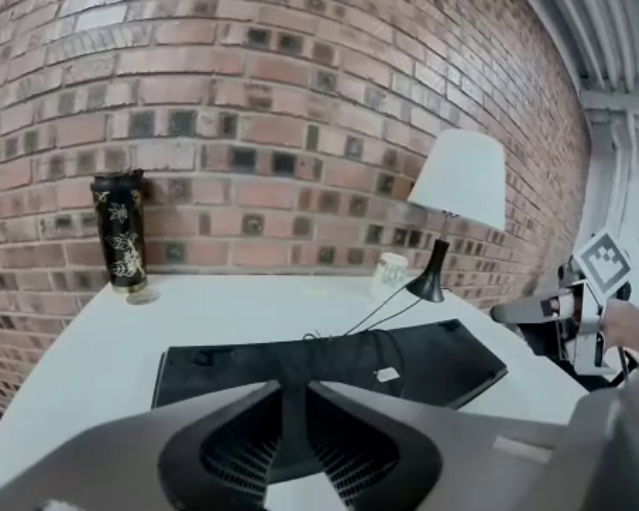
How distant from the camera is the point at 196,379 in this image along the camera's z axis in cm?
14.1

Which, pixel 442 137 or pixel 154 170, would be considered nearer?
pixel 154 170

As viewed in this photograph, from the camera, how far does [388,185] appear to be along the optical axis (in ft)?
1.627

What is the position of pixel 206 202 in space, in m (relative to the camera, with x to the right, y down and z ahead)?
(-0.207, -0.103, 0.361)

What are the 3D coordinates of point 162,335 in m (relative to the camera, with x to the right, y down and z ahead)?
(-0.196, 0.098, 0.213)

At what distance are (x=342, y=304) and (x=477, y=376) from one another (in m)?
0.240

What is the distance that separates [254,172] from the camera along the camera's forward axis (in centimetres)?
37.9

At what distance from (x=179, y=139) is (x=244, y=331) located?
347 millimetres

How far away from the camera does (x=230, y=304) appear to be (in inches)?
12.42

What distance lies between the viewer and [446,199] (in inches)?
14.68

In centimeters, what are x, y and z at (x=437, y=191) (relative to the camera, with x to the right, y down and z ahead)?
(22.7, -12.5, 38.6)

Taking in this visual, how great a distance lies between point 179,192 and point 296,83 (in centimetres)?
30.1

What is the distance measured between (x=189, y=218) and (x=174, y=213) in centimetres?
3.1

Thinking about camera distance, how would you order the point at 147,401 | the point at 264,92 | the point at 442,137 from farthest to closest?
the point at 442,137 > the point at 264,92 > the point at 147,401

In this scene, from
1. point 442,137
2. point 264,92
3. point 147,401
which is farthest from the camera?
point 442,137

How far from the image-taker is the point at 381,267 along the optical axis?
1.374ft

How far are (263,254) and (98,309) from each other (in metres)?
0.316

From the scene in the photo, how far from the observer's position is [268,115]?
35.6 cm

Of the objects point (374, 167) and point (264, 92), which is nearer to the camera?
point (264, 92)

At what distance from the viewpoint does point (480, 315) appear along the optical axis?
441 millimetres

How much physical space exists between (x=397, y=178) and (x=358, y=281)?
0.263 meters

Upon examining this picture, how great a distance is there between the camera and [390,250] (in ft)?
1.824

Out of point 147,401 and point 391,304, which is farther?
point 391,304
